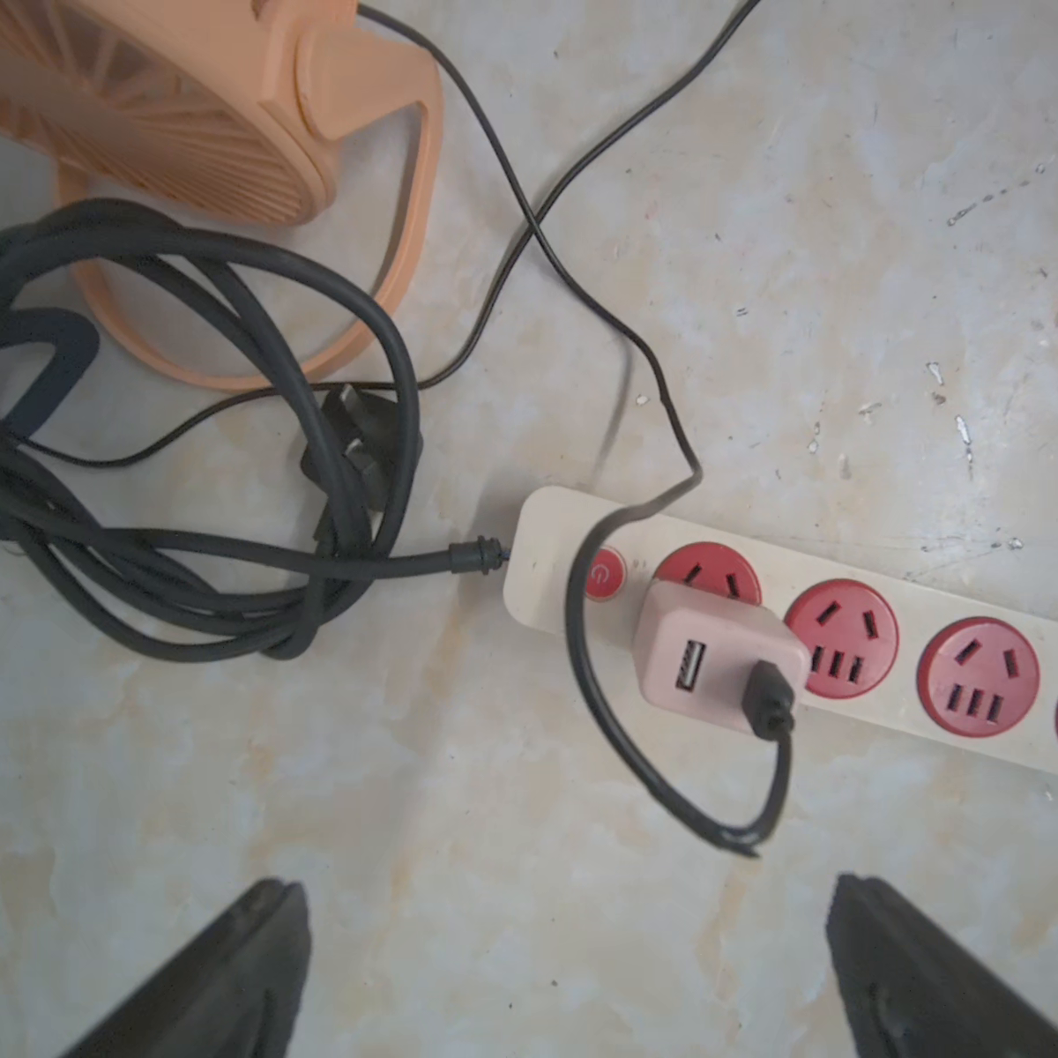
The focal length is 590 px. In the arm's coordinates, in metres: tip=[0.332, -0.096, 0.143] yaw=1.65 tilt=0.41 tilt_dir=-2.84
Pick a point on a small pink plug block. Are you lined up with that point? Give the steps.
Small pink plug block: at (712, 668)
Going straight down, the gripper lands at: (584, 677)
Gap right in the image ≈ 0.036 m
Gap up in the image ≈ 0.021 m
Image right, in the arm's axes = (cos(yaw), sin(yaw)) = (cos(1.65), sin(1.65)) = (-0.079, 0.997)
Image up, in the arm's axes = (-sin(yaw), cos(yaw)) = (-0.997, -0.079)
Move = gap right × image right + gap up × image up = 0.036 × (-0.079, 0.997) + 0.021 × (-0.997, -0.079) = (-0.024, 0.034) m
Target = tip + move = (0.332, -0.096) + (-0.024, 0.034) = (0.308, -0.062) m
Length of the move = √((-0.024)² + 0.034²) = 0.042 m
Lined up (within 0.02 m)? 0.042 ≥ 0.02, so no
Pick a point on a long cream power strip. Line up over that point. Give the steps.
Long cream power strip: at (910, 656)
Going straight down, the gripper lands at: (584, 677)
Gap right in the image ≈ 0.106 m
Gap up in the image ≈ 0.016 m
Image right, in the arm's axes = (cos(yaw), sin(yaw)) = (cos(1.65), sin(1.65)) = (-0.079, 0.997)
Image up, in the arm's axes = (-sin(yaw), cos(yaw)) = (-0.997, -0.079)
Move = gap right × image right + gap up × image up = 0.106 × (-0.079, 0.997) + 0.016 × (-0.997, -0.079) = (-0.024, 0.104) m
Target = tip + move = (0.332, -0.096) + (-0.024, 0.104) = (0.308, 0.008) m
Length of the move = √((-0.024)² + 0.104²) = 0.107 m
Lined up already (within 0.02 m)? 0.107 ≥ 0.02, so no
